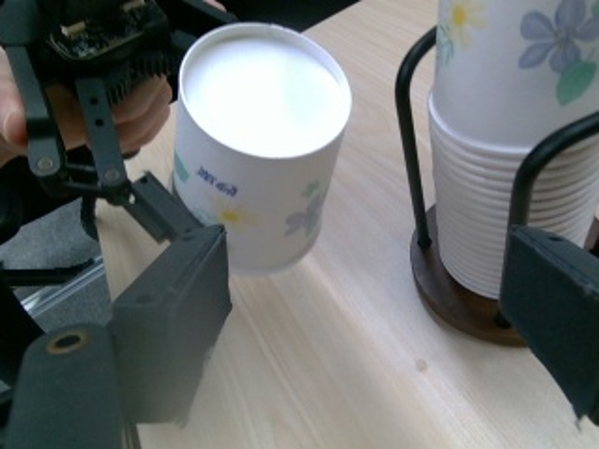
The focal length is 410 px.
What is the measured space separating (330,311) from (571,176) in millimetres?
149

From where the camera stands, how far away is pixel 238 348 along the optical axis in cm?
24.9

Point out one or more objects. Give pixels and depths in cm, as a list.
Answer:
- held cup [261, 141]: 11.8 cm

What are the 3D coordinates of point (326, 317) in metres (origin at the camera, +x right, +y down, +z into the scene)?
(0.017, 0.056, 0.244)

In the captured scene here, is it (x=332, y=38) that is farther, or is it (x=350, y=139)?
(x=332, y=38)

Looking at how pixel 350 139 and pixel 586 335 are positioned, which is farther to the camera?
pixel 350 139

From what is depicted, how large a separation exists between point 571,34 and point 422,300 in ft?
0.514

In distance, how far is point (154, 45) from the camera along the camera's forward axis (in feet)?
0.604

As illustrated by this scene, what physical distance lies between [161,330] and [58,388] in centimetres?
1.5

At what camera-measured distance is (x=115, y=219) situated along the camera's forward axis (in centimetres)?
37.0

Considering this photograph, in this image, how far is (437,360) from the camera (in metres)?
0.207

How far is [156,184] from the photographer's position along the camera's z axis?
0.160 metres

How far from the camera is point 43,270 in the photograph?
126.9 centimetres

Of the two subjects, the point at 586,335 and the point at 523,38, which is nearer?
the point at 586,335

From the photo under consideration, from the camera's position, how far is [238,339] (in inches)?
9.99

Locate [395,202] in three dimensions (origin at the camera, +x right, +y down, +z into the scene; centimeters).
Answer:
(6.8, -1.5, 28.3)

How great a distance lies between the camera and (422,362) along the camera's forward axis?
0.210m

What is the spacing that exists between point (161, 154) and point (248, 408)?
27.9 centimetres
